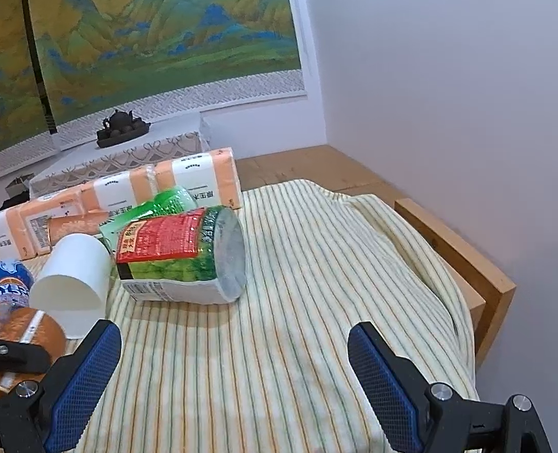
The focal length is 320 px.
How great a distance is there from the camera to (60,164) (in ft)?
3.569

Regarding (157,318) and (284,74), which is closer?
(157,318)

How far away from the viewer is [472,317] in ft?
0.864

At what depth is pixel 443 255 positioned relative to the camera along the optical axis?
363 mm

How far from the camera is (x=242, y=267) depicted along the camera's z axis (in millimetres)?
287

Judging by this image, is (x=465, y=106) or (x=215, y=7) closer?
(x=465, y=106)

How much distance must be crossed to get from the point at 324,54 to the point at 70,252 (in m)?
1.658

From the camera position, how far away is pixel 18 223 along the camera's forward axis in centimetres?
36.8

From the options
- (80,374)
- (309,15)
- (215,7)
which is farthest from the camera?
(309,15)

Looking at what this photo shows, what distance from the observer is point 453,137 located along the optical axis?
33.27 inches

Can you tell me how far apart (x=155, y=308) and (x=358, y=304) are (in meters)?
0.188

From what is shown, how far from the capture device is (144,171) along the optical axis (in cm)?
40.7

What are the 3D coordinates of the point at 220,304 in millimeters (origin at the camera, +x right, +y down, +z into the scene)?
(-52, 71, 278)

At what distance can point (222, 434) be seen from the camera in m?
0.165

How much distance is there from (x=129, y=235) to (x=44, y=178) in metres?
1.033

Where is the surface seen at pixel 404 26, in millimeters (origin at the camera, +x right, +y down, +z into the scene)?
(454, -674, 863)

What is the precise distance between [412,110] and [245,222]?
88.6 centimetres

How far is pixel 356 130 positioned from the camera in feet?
4.827

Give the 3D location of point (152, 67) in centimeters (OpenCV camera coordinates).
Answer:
(-65.3, -87.5, 146.3)

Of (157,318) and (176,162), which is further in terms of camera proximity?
(176,162)

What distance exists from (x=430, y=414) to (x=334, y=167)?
4.930ft

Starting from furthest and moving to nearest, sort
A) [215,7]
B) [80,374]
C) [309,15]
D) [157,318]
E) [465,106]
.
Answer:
[309,15] > [215,7] > [465,106] > [157,318] > [80,374]

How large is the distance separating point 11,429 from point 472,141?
1000mm
